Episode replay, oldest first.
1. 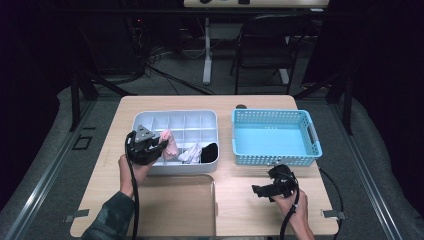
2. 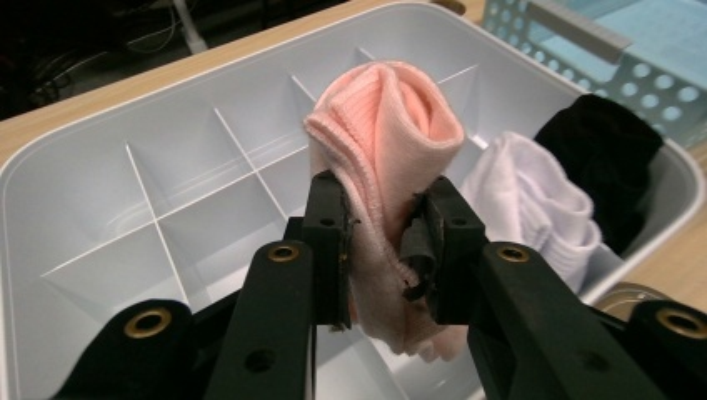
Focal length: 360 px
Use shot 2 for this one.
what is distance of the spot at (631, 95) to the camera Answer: It's roughly 25.0 cm from the lens.
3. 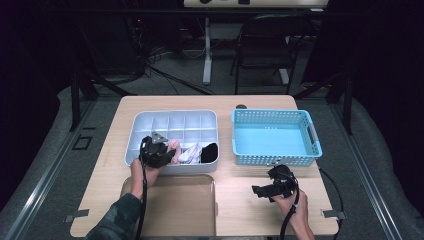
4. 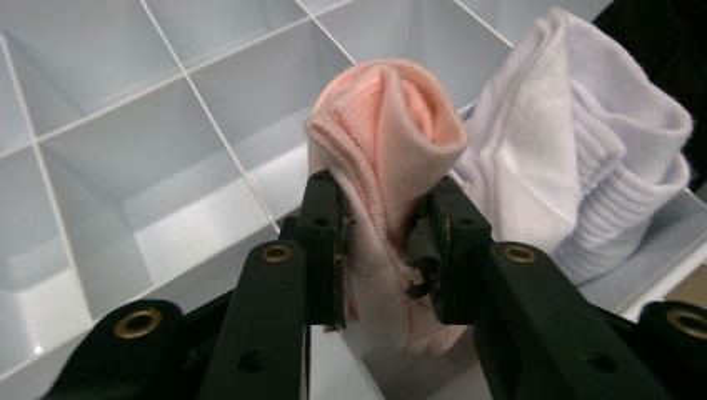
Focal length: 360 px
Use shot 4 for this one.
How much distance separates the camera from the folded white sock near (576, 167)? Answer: 10.8 cm or so.
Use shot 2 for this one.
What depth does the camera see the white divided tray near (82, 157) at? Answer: Close to 22.9 cm.
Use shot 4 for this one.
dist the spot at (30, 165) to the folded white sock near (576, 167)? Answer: It's about 19.7 cm.
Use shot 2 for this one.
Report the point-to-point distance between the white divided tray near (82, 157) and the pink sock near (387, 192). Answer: Looks like 22.7 cm.
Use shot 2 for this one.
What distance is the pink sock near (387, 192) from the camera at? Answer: It's roughly 9.5 cm from the lens.
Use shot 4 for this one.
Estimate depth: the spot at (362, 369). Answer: About 14.7 cm.
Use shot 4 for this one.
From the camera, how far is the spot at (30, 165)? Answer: Approximately 14.2 cm.
